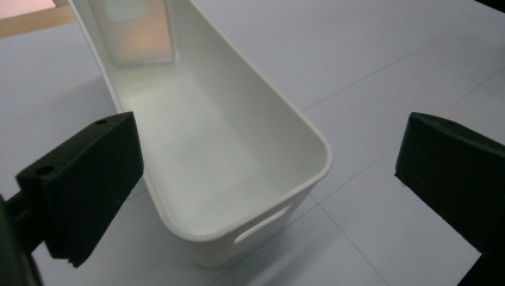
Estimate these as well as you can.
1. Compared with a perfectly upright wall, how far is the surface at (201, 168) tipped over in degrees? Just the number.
90
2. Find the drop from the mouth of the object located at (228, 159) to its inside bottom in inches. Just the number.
3.7
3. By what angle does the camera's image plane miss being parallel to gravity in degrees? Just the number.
54
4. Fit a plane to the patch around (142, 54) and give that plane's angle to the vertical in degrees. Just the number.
3
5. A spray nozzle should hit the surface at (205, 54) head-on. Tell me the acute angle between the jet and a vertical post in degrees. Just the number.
88
